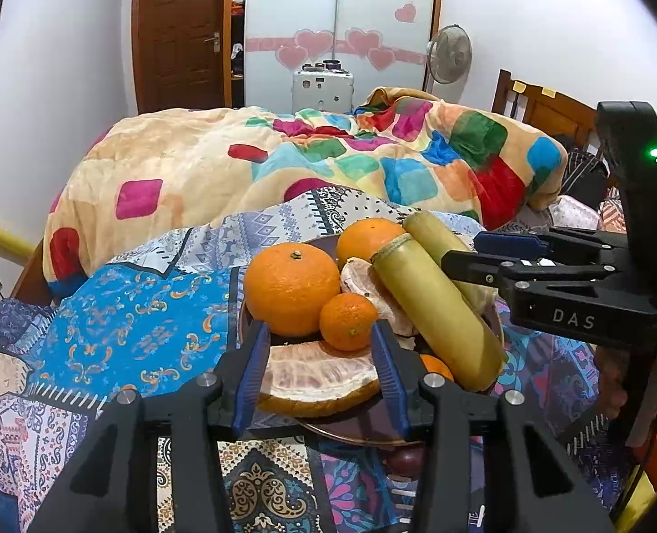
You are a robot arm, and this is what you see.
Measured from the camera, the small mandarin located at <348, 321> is fifteen centimetres away.
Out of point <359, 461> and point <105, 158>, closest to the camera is point <359, 461>.
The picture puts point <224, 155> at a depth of forty-eight centimetres.
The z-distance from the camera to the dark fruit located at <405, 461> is twelve centimetres.
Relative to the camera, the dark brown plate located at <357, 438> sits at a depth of thirteen centimetres.
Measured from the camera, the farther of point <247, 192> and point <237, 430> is point <247, 192>.
